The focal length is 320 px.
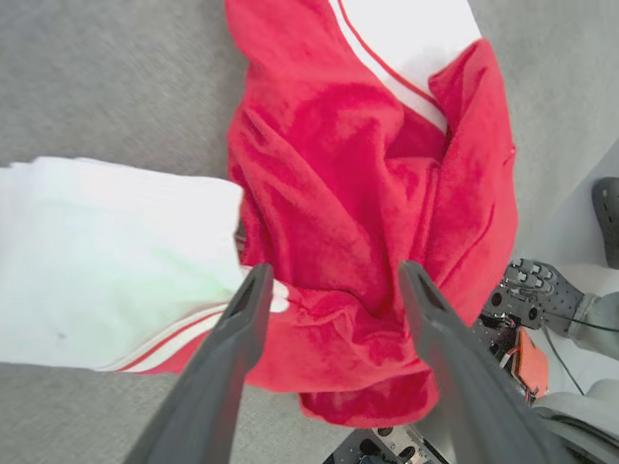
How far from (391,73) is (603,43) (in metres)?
0.26

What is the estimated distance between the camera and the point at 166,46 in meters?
0.15

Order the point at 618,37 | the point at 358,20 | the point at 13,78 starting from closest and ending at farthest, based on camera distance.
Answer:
the point at 13,78, the point at 358,20, the point at 618,37

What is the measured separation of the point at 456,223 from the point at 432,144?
6.8 centimetres

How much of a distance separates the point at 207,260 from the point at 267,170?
5.2cm

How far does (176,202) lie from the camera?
152mm

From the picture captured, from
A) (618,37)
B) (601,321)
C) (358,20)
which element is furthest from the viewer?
(601,321)

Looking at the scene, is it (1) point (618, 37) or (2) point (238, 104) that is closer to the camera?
(2) point (238, 104)

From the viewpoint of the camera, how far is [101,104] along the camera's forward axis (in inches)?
5.97

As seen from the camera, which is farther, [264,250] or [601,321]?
[601,321]

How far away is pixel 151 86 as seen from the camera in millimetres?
156

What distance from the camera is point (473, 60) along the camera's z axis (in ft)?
0.53

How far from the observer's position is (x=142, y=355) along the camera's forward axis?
0.17 m

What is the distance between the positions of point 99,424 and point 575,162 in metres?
0.42

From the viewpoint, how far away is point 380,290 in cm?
16.3

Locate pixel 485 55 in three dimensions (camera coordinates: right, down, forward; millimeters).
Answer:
(96, -97, 158)

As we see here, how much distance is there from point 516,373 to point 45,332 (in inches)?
26.39

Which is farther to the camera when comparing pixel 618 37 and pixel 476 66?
pixel 618 37

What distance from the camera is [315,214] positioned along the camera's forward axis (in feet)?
0.50

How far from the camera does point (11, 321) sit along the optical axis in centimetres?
15.2

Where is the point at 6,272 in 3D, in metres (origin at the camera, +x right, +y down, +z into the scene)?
(-0.136, 0.018, 0.148)

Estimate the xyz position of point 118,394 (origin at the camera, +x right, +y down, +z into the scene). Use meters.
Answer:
(-0.102, 0.087, 0.176)

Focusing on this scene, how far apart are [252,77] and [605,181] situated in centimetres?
106.1
